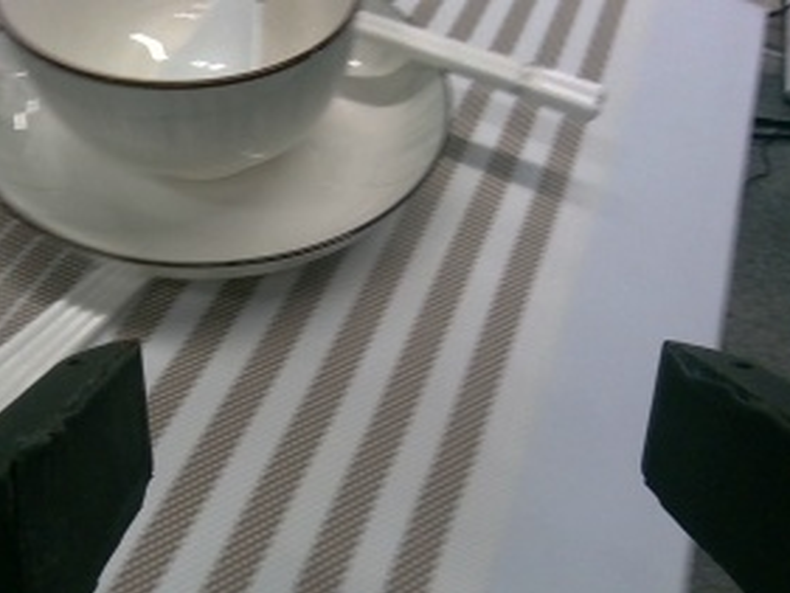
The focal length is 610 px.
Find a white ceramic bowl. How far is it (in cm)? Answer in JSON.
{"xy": [192, 82], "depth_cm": 16.4}
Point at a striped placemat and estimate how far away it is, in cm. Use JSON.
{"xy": [344, 372], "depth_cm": 20.4}
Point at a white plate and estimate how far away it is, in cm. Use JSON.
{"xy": [257, 220], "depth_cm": 22.5}
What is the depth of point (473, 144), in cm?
26.6
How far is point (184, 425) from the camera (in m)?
0.19
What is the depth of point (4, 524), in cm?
6.3
